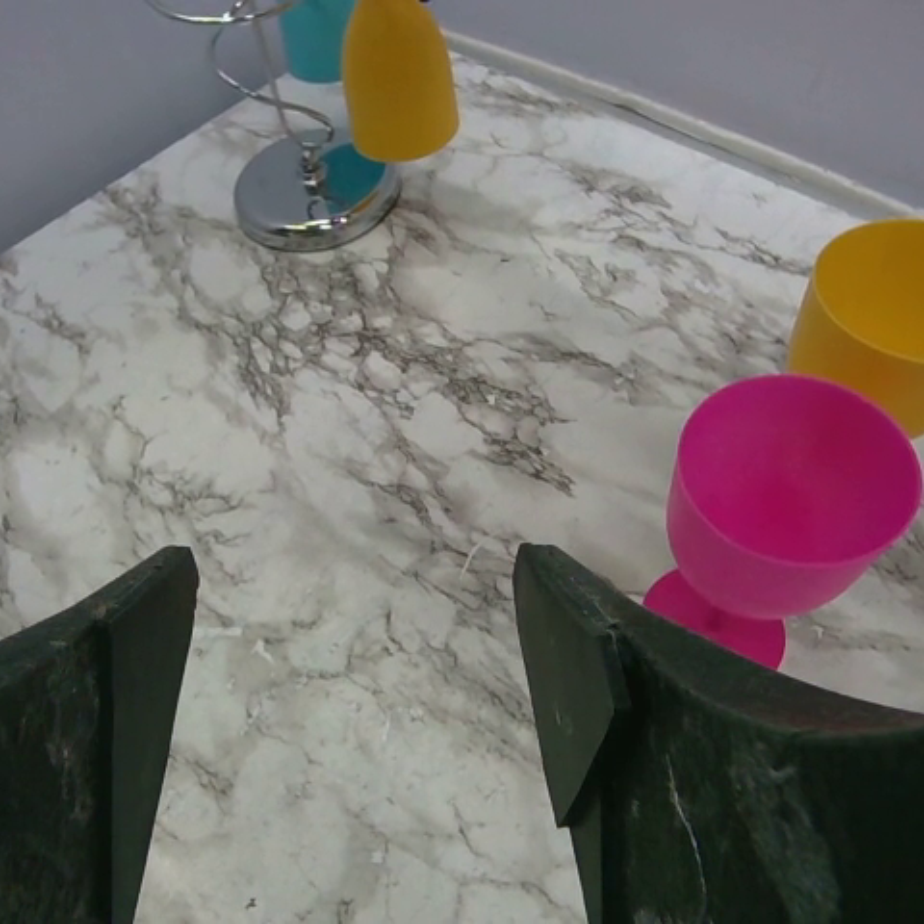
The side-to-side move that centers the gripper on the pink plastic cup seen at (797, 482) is seven inches right.
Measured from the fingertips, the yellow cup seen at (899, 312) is thirteen inches away.
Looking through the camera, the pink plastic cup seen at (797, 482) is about thirteen inches away.
